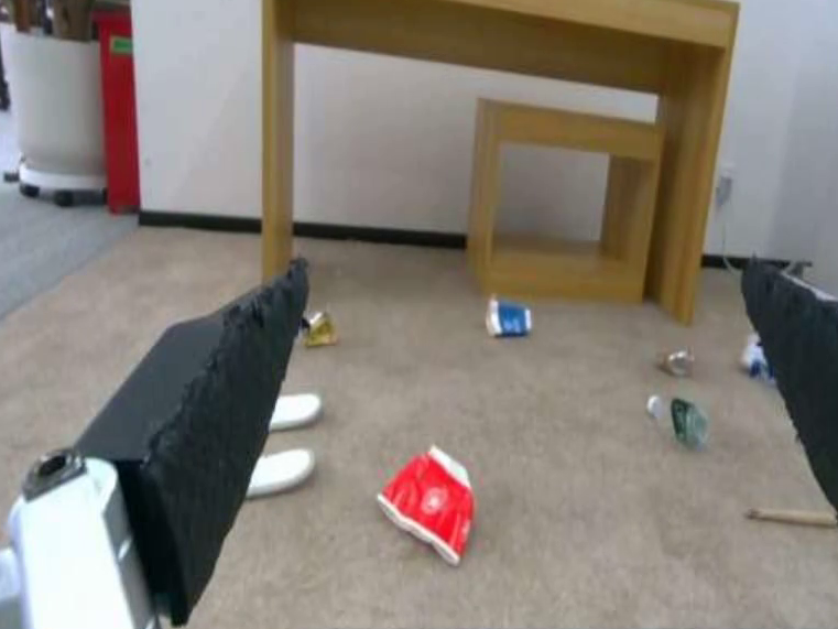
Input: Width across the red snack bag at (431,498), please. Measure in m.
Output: Just about 0.139 m.
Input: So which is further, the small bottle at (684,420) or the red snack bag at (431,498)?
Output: The small bottle is further.
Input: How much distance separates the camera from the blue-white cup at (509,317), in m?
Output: Around 1.480 m.
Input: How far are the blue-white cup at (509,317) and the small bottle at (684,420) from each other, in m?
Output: ~0.539 m
